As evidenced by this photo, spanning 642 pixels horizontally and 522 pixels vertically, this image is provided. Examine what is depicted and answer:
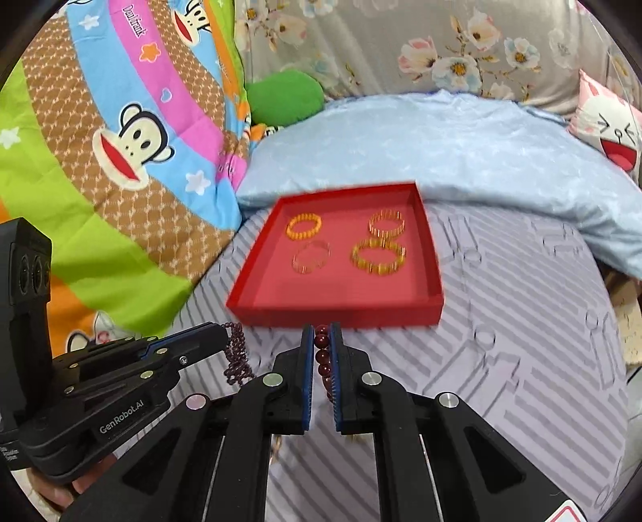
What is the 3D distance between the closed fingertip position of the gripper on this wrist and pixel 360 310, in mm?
110

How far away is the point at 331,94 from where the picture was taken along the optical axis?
94.4 centimetres

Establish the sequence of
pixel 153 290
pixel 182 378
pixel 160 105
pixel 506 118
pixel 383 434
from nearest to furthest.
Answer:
pixel 383 434 → pixel 182 378 → pixel 153 290 → pixel 160 105 → pixel 506 118

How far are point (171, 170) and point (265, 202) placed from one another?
0.224 meters

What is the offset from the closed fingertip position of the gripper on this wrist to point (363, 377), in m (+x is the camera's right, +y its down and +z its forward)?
(0.013, 0.000, -0.050)

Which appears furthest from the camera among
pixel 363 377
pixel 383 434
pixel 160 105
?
pixel 160 105

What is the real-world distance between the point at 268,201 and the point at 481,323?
0.446m

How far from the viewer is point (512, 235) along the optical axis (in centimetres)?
29.3

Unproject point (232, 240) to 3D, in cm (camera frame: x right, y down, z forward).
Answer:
(-17.7, -5.9, 46.6)

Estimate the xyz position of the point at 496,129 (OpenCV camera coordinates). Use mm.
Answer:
(514, -414, 511)

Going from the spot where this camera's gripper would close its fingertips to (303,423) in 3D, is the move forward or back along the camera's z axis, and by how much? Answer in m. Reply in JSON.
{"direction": "back", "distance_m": 0.064}

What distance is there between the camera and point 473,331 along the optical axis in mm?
225

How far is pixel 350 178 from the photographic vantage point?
1.434 feet

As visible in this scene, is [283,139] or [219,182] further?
[283,139]

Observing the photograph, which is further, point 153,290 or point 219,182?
point 219,182

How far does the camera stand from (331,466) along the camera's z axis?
0.175 m

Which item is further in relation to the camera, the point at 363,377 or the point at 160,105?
the point at 160,105

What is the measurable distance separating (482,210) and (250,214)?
0.464 meters

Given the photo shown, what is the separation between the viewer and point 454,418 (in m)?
0.057

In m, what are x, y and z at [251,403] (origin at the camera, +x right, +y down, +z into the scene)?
(-0.022, 0.041, 0.067)

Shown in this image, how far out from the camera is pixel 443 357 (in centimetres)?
21.8

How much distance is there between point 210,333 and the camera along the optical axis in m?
0.141

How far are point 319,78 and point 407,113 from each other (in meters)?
0.491

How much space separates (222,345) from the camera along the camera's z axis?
0.483ft

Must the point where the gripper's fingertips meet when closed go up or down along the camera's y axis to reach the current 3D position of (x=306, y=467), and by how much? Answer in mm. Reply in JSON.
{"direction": "down", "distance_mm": 147}

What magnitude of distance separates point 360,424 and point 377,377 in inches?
0.74

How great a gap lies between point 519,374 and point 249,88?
1.198 meters
